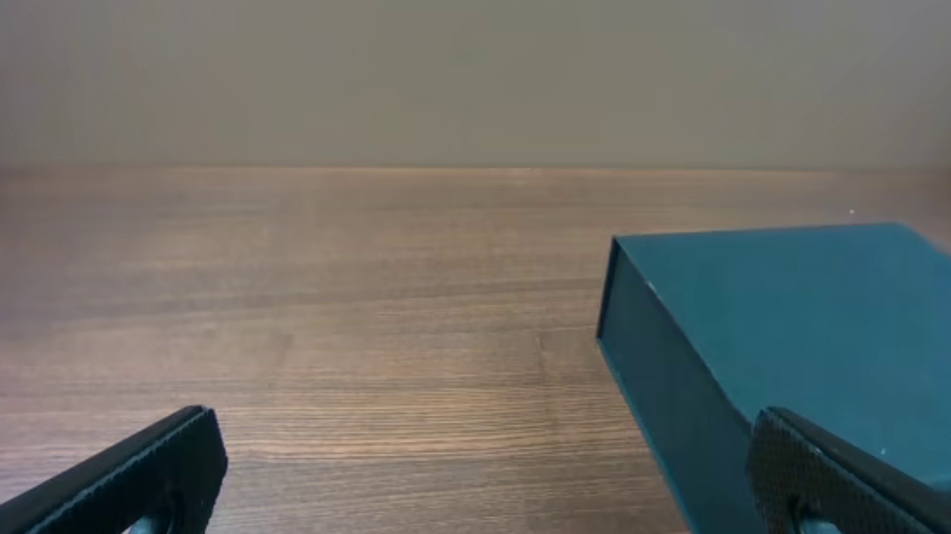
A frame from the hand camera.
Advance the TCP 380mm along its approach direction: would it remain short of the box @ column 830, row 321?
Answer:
nope
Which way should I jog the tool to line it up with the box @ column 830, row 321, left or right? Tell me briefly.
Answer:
Right!
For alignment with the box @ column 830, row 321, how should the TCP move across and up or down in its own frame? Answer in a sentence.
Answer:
It's 167mm right and 87mm down in the gripper's frame.
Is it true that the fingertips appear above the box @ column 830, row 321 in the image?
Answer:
Nope.
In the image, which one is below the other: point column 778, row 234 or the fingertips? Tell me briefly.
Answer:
The fingertips appear below point column 778, row 234 in the image.
